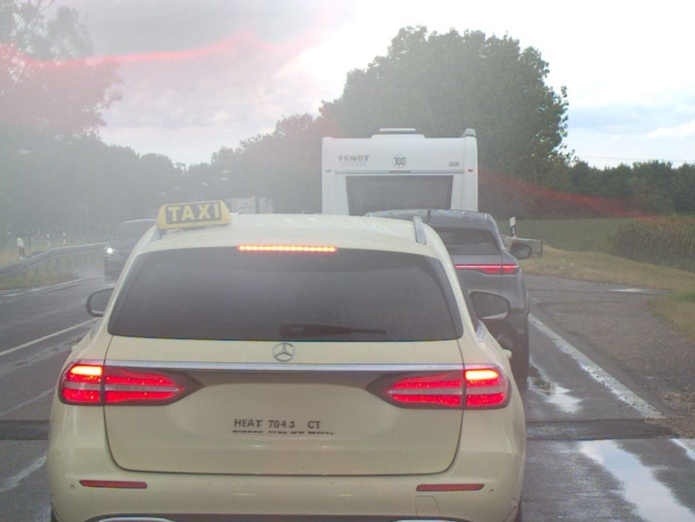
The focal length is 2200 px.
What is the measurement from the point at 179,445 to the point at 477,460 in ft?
3.40

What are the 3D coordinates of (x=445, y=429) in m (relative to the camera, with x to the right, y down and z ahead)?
(0.34, 0.58, 7.66)

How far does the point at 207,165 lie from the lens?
7.92 m

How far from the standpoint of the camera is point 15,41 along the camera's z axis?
65.5 m

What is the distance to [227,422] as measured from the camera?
7.63m

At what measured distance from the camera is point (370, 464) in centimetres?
759

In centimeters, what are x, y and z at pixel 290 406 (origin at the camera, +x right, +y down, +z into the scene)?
(-20, 50, 764)

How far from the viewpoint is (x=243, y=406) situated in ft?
25.0

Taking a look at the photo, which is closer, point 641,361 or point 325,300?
point 325,300

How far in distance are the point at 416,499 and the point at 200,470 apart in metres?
0.75

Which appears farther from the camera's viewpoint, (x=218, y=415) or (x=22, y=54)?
(x=22, y=54)

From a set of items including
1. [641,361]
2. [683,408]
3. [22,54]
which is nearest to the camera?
[683,408]

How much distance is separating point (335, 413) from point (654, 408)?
942 centimetres

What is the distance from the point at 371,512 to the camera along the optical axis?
754 cm

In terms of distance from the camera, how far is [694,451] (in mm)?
13655

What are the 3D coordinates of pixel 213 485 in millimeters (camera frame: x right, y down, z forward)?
(-461, 768, 7582)

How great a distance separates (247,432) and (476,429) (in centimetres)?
80

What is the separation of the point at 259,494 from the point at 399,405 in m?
0.57

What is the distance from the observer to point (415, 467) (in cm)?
763

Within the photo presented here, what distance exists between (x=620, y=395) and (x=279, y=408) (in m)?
10.9

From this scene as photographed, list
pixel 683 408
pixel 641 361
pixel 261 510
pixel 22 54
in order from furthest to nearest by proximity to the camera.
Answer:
pixel 22 54 > pixel 641 361 > pixel 683 408 > pixel 261 510

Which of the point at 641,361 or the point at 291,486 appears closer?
the point at 291,486

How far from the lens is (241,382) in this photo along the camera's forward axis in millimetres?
7599
